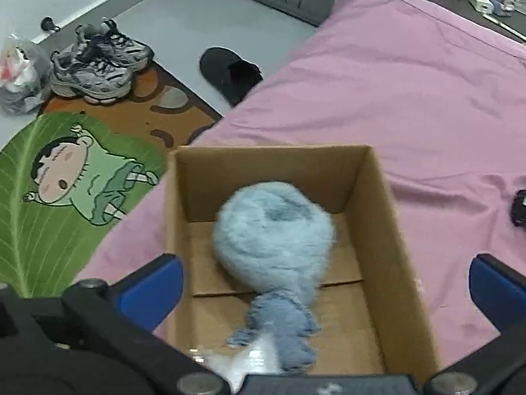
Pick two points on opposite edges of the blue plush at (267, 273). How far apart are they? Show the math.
True span: about 11.4 cm
Opposite edges: (258, 333), (281, 182)
Span in the image = sqrt((281 - 258)^2 + (333 - 182)^2) = 153 px
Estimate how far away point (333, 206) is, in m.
0.385
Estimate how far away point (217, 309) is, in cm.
31.8
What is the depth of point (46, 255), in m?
0.743
